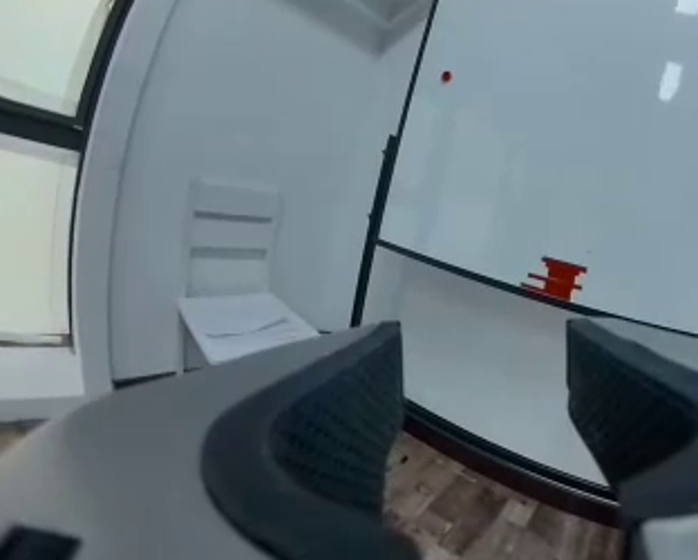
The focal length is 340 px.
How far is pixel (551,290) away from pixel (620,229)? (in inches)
~8.4 in
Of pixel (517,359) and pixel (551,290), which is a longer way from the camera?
Farther: pixel (517,359)
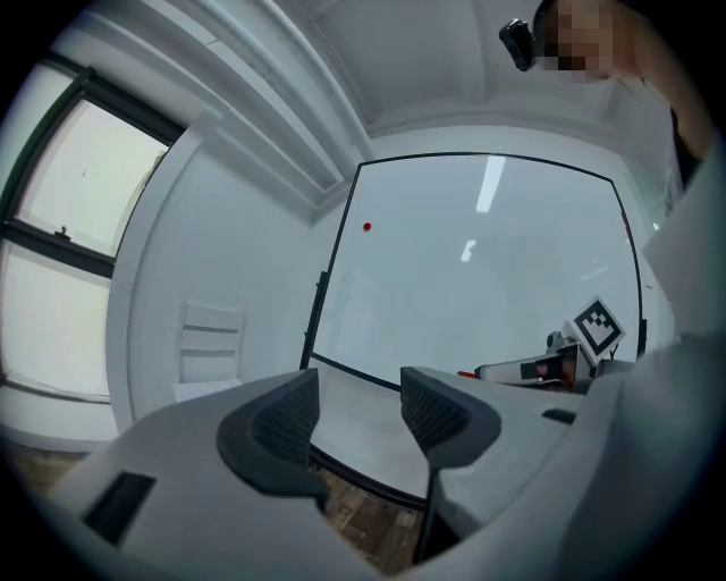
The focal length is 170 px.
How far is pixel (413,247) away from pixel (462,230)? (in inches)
~6.7 in
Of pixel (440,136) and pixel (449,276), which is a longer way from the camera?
Farther: pixel (440,136)
